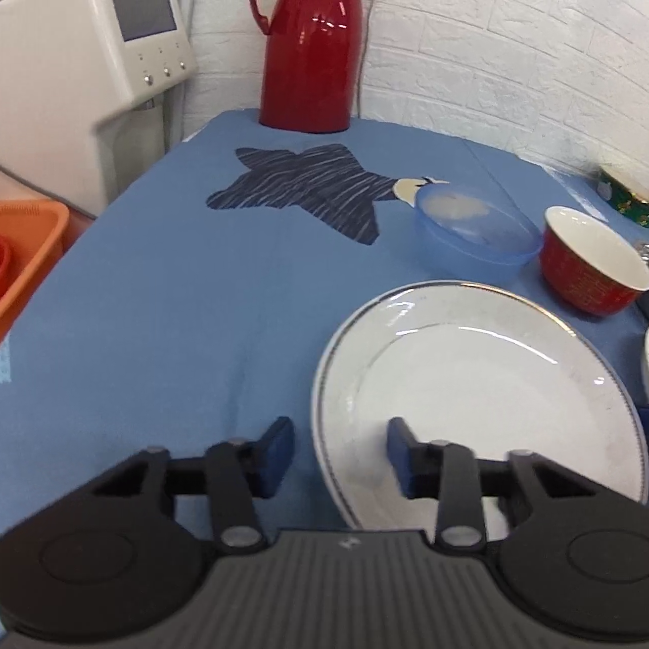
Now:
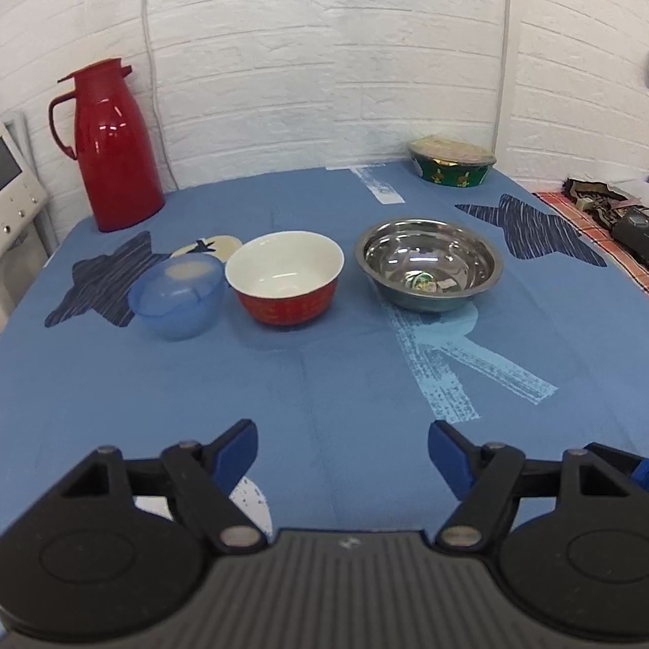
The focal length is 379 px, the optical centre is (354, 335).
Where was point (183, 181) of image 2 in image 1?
[368, 110]
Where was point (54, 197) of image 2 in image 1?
[200, 75]
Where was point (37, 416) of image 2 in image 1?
[211, 338]
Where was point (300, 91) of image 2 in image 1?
[521, 72]
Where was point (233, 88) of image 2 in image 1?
[459, 38]
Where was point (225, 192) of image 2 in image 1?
[423, 140]
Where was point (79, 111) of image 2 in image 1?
out of view
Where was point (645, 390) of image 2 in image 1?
out of view
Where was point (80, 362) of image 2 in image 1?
[296, 273]
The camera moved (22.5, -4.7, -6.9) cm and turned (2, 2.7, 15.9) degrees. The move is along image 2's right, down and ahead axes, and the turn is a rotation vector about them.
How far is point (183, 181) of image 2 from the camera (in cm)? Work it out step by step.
Match in image 1: (368, 110)
Lens distortion: too large to triangulate
Depth ≈ 62.9 cm
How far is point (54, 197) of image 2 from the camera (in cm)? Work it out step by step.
Match in image 1: (200, 75)
Lens distortion: too large to triangulate
Depth ≈ 54.7 cm
